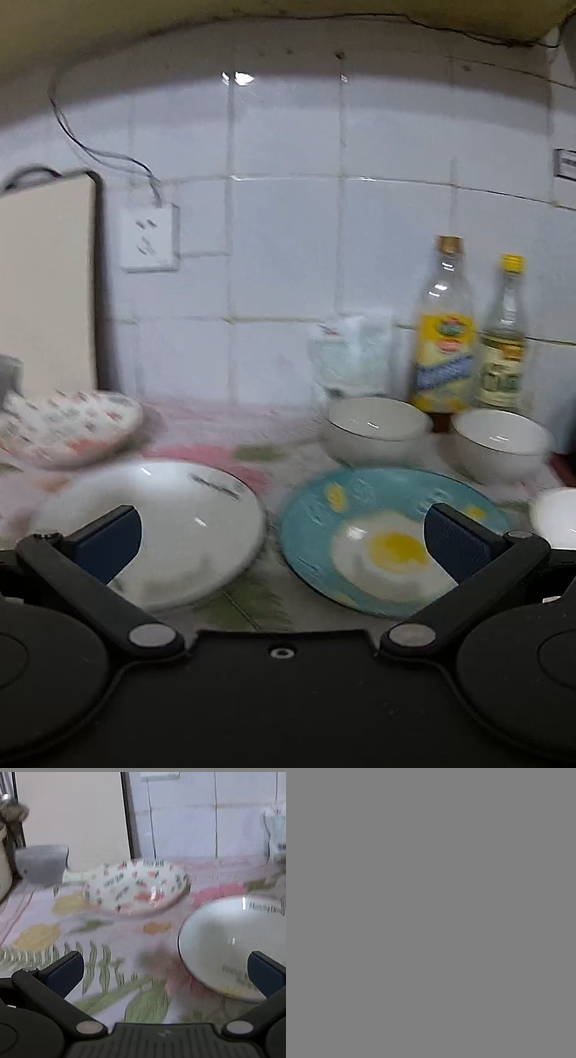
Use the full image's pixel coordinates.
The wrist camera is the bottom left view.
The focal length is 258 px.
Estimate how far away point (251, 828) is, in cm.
58.9
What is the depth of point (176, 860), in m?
0.626
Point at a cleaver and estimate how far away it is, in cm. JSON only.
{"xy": [41, 863], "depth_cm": 57.7}
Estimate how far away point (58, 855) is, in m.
0.572
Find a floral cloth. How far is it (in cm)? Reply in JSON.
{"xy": [97, 956], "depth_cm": 37.0}
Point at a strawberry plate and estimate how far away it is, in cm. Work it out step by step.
Position in the image: (136, 885)
Endpoints: (85, 899), (187, 876)
Span in pixels = √((187 − 85)² + (899 − 876)²) = 105 px
Actual span ≈ 19.8 cm
Depth = focal length × actual span ÷ span in pixels = 258 × 19.8 ÷ 105 = 48.7 cm
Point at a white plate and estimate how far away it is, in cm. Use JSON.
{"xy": [229, 936], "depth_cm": 37.0}
